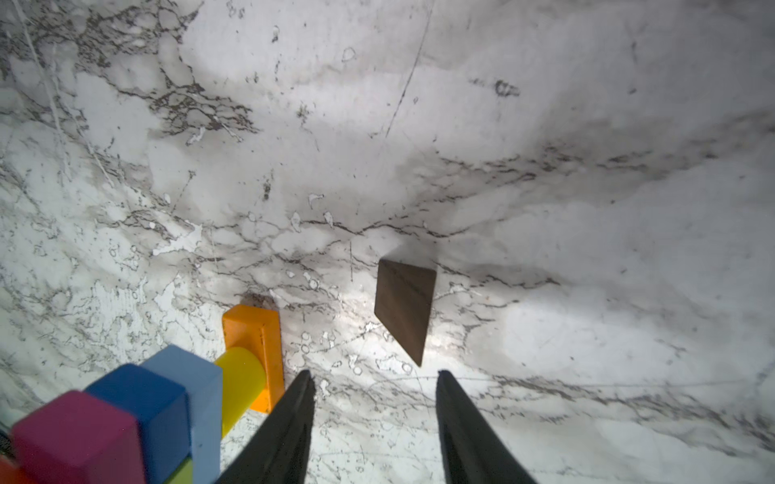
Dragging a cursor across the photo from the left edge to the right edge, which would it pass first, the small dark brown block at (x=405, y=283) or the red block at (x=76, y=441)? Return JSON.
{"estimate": "the red block"}
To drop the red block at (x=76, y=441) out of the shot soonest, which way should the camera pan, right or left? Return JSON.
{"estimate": "right"}
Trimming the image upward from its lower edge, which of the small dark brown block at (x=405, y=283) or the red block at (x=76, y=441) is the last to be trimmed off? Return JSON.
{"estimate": "the small dark brown block"}
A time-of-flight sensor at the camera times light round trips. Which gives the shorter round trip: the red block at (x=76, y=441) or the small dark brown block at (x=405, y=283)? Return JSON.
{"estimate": "the red block"}
